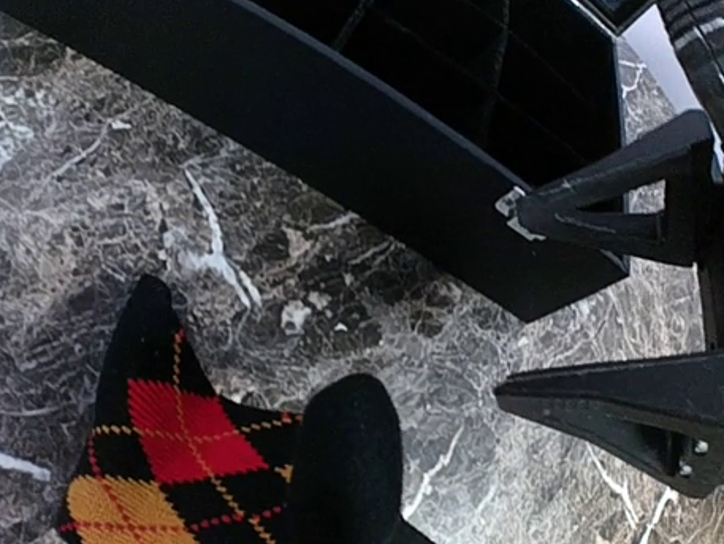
From the camera, how far is the box @ (338, 113)?
Answer:
approximately 22.5cm
camera to the point at (670, 233) distance pls
Answer:
approximately 18.3cm
From the camera, how far is the point at (438, 43)?
Answer:
approximately 34.4cm
I need to know if the point at (647, 375) is closer than 6cm to the camera. Return a boolean.
Answer:
false
Checking: how far is the point at (10, 335) from my camera right now?
Answer:
approximately 17.6cm
Camera-to-point at (80, 121) range?
Answer:
approximately 22.3cm
